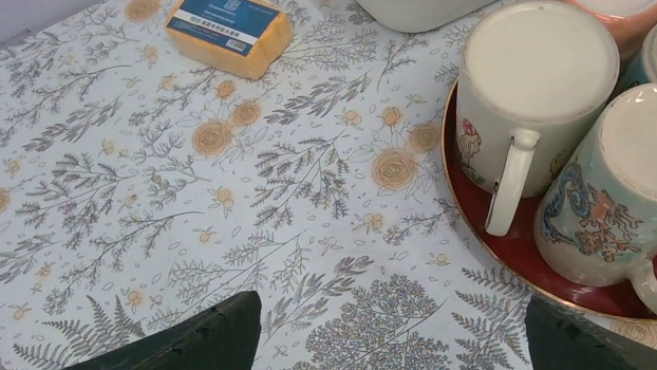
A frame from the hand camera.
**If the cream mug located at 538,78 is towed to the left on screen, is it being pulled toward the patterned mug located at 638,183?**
no

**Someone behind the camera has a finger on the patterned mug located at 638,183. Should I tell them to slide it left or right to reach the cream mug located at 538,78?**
left

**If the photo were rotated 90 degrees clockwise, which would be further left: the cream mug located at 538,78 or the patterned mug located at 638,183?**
the patterned mug

